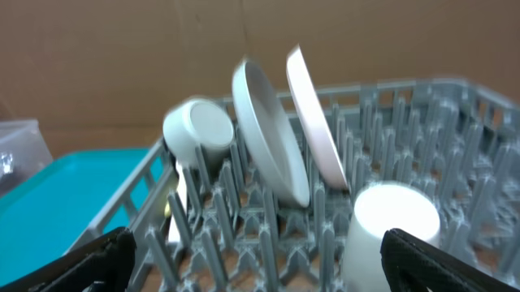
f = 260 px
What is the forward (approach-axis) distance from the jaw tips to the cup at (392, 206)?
Approx. 0.088 meters.
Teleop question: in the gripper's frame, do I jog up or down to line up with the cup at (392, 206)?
Down.
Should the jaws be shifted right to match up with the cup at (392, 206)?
Yes.
